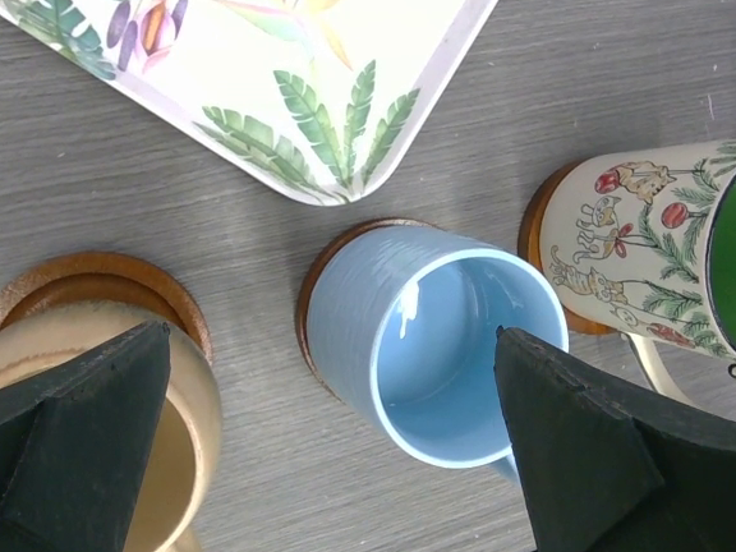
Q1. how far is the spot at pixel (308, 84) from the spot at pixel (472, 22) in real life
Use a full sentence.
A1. As the crow flies, the spot at pixel (472, 22) to the spot at pixel (308, 84) is 9.4 centimeters.

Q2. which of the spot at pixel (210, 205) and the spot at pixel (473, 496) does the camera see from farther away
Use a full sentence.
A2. Between the spot at pixel (210, 205) and the spot at pixel (473, 496), the greater distance from the camera belongs to the spot at pixel (473, 496).

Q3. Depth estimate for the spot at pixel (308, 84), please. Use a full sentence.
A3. The depth of the spot at pixel (308, 84) is 27.9 centimeters.

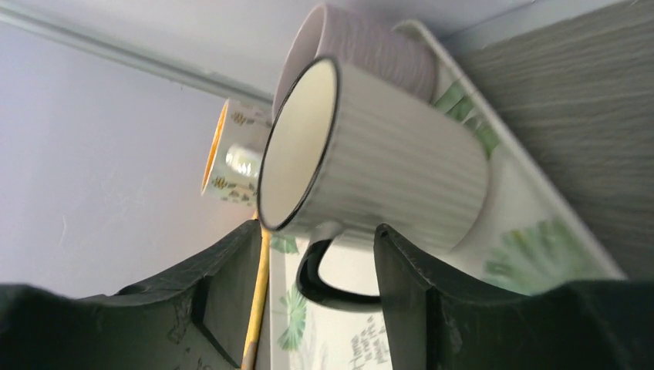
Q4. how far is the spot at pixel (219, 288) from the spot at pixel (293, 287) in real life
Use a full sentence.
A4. As the crow flies, the spot at pixel (293, 287) to the spot at pixel (219, 288) is 29.1 centimeters.

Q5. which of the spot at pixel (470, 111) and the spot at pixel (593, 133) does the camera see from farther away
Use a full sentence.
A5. Between the spot at pixel (470, 111) and the spot at pixel (593, 133), the greater distance from the camera belongs to the spot at pixel (470, 111).

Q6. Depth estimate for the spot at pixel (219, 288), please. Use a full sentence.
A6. The depth of the spot at pixel (219, 288) is 8.9 centimeters.

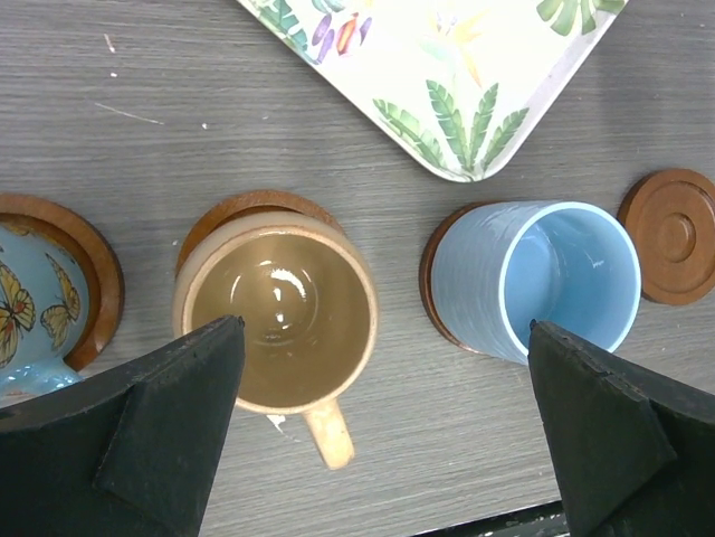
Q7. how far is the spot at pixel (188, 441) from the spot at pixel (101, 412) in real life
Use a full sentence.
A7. As the crow flies, the spot at pixel (101, 412) to the spot at pixel (188, 441) is 3.5 centimeters.

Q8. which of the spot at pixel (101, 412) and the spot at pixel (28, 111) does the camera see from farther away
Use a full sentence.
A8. Between the spot at pixel (101, 412) and the spot at pixel (28, 111), the greater distance from the camera belongs to the spot at pixel (28, 111).

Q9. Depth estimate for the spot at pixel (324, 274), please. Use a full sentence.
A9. The depth of the spot at pixel (324, 274) is 26.4 centimeters.

